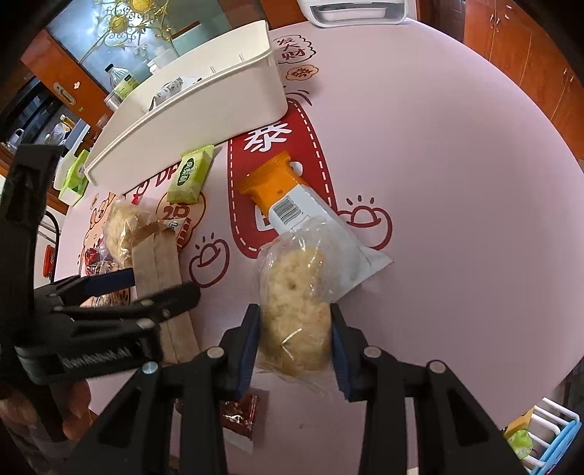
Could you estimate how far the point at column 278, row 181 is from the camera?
16.6 centimetres
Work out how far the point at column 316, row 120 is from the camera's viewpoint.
20.5 centimetres
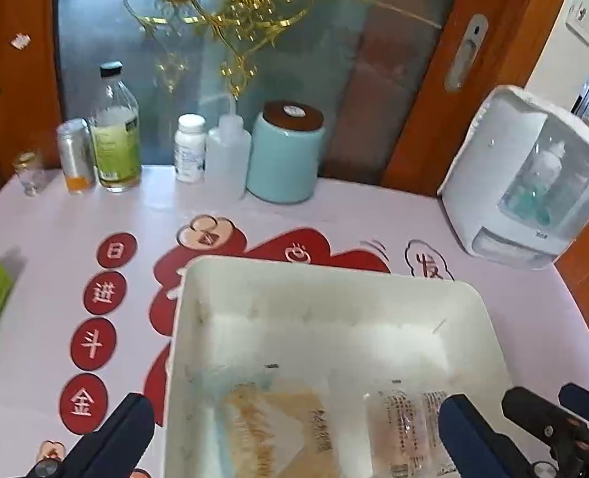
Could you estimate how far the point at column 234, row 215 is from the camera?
47.7 centimetres
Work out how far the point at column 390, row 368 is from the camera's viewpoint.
34.5 centimetres
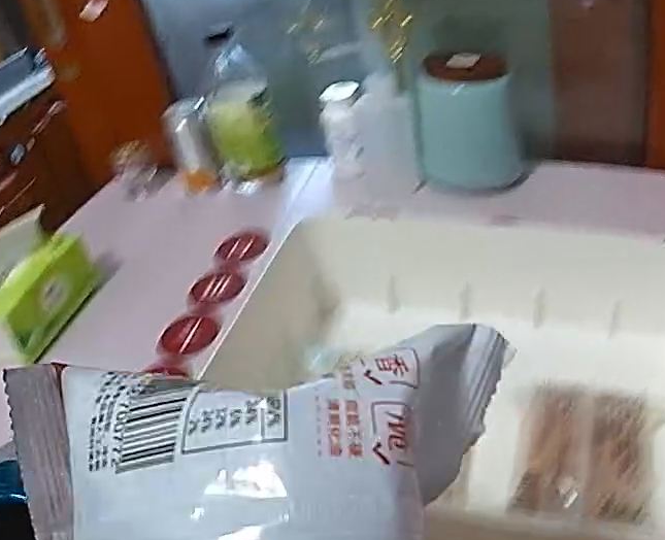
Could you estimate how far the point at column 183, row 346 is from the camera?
52.6 centimetres
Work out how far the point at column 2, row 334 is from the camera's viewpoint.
52.0 centimetres
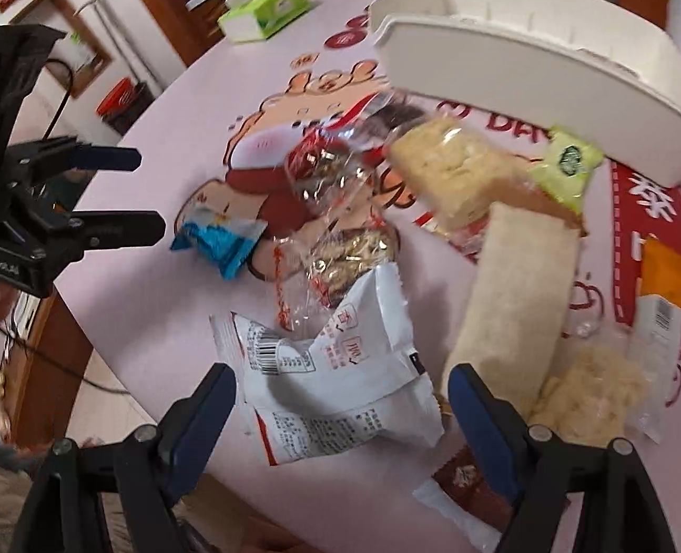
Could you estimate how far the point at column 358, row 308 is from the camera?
12.8 centimetres
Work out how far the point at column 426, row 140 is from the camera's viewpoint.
19.4 centimetres
